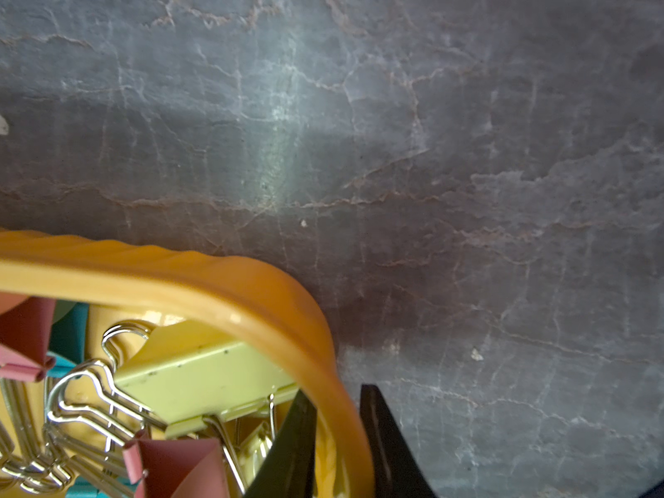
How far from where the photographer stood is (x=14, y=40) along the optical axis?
10.7 cm

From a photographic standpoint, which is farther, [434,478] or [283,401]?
[434,478]

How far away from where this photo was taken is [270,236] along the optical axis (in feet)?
0.39

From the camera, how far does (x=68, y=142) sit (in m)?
0.11

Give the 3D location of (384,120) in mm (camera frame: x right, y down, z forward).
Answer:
(21, -47, 109)

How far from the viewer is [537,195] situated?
11.3 cm

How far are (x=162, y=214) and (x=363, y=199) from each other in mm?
85

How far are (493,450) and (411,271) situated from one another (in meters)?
0.10

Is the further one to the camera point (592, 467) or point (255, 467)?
point (592, 467)

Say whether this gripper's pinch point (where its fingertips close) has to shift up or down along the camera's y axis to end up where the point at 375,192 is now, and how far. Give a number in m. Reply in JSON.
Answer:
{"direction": "up", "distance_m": 0.071}

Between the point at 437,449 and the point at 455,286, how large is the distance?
0.08 meters

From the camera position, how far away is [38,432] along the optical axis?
131mm

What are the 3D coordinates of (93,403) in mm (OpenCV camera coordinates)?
(-108, 65, 128)

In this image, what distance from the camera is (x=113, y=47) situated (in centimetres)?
10.7

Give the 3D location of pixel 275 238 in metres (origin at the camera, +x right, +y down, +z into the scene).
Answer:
(-0.024, -0.005, 0.119)

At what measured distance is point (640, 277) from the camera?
11.8 cm

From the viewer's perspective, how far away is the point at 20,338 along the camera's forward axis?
9.7cm

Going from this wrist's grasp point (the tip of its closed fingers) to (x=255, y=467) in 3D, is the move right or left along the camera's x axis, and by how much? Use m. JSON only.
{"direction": "left", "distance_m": 0.033}

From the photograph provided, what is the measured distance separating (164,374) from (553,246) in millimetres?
155

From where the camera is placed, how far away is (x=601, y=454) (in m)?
0.13

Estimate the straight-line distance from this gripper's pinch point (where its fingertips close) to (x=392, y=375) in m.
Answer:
0.04

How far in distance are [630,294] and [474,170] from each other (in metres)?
0.09

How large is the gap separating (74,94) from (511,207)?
0.18 meters

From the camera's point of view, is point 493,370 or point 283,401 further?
point 493,370

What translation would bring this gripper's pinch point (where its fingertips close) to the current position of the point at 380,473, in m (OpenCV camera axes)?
(0.010, 0.001, -0.028)
